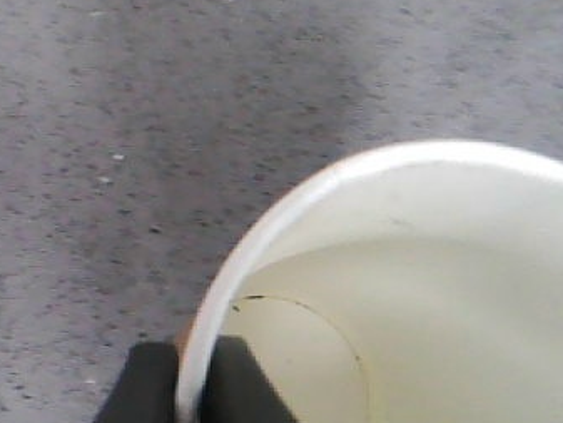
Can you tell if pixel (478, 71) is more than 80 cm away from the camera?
no
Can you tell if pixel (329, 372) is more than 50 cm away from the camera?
no
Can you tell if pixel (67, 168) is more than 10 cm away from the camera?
yes
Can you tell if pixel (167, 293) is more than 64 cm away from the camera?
no
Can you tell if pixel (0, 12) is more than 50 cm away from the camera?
no
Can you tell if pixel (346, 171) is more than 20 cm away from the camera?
no
